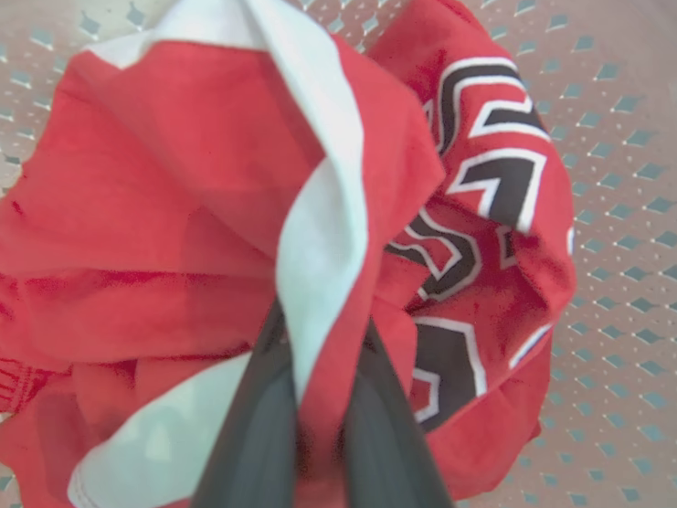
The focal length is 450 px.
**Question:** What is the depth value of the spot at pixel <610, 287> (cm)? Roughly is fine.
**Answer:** Around 18 cm

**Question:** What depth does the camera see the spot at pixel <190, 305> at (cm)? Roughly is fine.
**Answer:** Around 12 cm

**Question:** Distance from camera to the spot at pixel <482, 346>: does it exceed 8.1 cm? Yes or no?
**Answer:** Yes

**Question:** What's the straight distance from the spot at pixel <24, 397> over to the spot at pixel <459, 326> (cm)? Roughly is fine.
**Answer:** Around 15 cm

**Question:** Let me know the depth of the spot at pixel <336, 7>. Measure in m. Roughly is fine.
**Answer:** Around 0.14 m

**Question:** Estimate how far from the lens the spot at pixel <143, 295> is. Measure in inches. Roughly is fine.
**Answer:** Around 5 in

